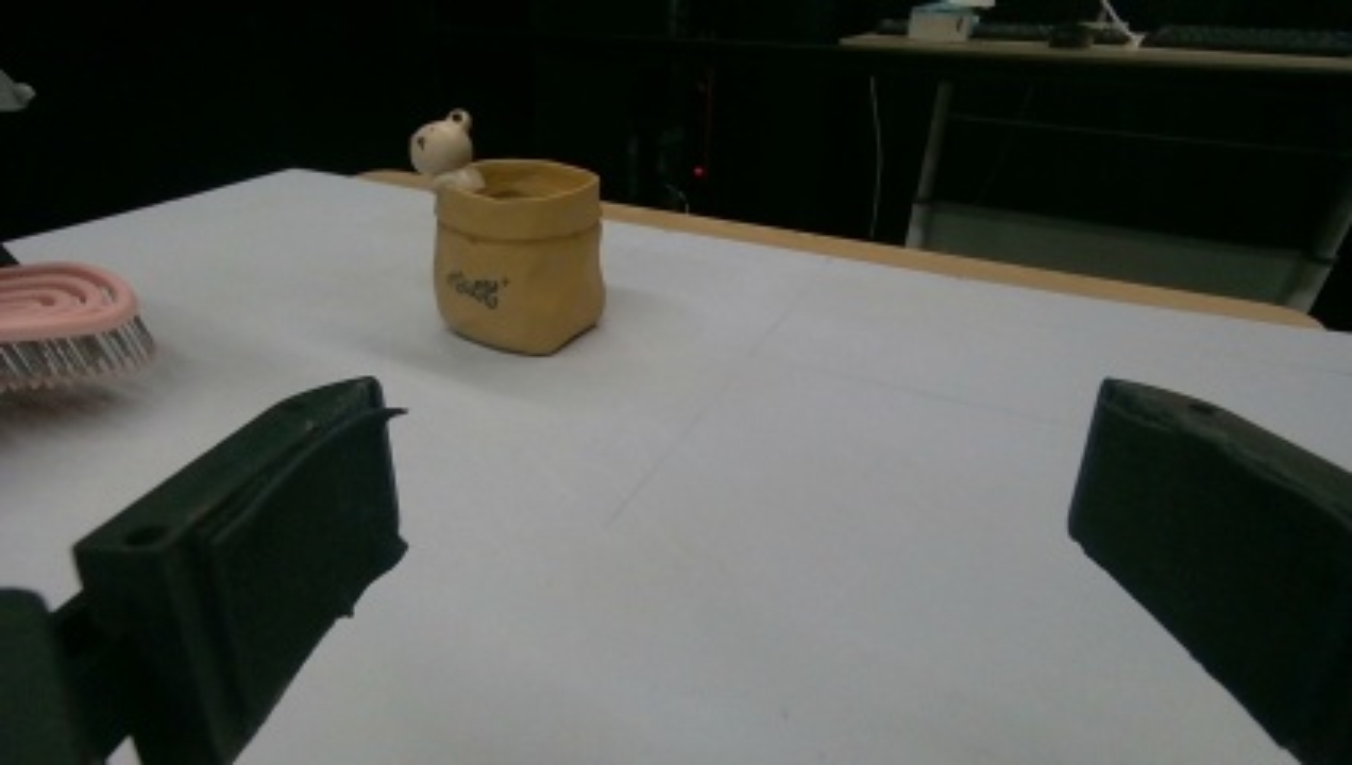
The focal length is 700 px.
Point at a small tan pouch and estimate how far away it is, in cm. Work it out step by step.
Position in the image: (521, 253)
Endpoints: (435, 258), (597, 258)
Span in pixels = 597 − 435 = 162 px
Actual span ≈ 7.7 cm
Depth = focal length × actual span ÷ span in pixels = 700 × 7.7 ÷ 162 = 33.3 cm
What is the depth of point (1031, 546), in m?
0.225
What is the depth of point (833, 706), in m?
0.176
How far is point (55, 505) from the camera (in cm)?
23.8
